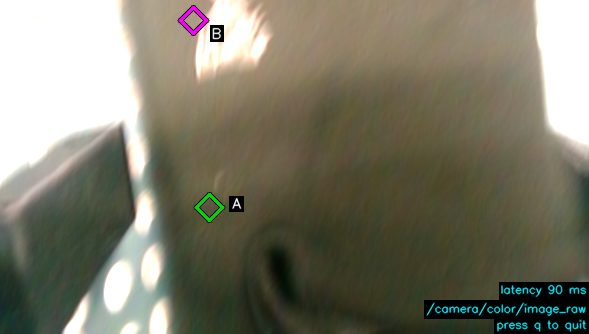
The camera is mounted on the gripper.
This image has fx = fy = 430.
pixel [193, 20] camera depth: 0.101 m
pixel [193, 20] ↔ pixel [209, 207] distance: 0.050 m
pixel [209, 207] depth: 0.120 m
